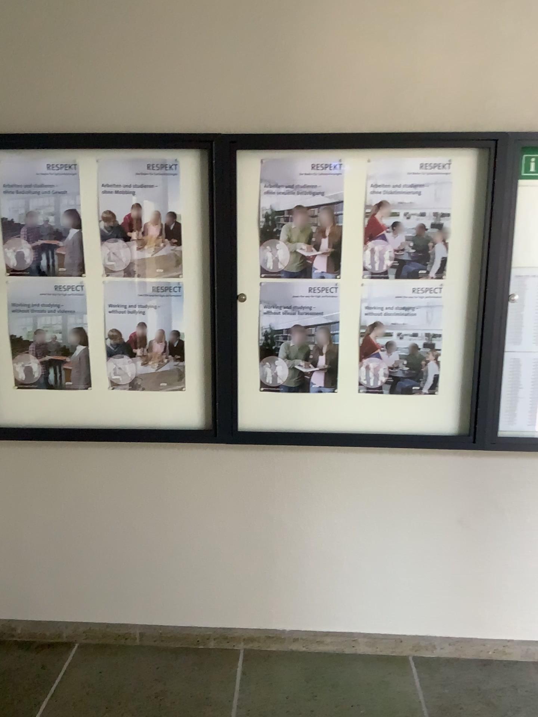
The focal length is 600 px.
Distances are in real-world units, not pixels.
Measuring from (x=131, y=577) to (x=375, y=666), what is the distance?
1.03m

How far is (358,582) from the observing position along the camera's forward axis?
2395 mm

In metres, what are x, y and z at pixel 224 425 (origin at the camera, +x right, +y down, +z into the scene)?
(-0.17, 0.29, 2.29)

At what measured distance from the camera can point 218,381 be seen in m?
2.26

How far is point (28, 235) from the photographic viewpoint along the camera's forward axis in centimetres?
220

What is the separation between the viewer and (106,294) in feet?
7.31

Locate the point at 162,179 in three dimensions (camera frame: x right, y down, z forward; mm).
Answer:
(-381, -620, 2152)

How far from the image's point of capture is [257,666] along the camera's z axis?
2303mm

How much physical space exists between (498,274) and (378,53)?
2.83 ft

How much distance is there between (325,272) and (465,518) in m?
1.11

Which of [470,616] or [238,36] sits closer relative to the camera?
[238,36]

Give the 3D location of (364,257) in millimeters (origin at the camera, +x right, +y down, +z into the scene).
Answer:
(351, -338, 2164)

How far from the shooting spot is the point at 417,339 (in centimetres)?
221

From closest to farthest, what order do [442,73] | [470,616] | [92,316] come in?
[442,73]
[92,316]
[470,616]

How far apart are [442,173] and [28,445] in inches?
73.7

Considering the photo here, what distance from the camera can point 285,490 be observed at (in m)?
2.34

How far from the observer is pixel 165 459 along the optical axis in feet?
7.69

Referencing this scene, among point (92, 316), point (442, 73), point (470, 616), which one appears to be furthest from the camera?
point (470, 616)

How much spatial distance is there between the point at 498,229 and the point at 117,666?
2.15 m

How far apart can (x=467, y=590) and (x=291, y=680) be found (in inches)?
30.6

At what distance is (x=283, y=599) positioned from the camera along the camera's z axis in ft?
7.95

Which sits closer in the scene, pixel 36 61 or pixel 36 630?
pixel 36 61
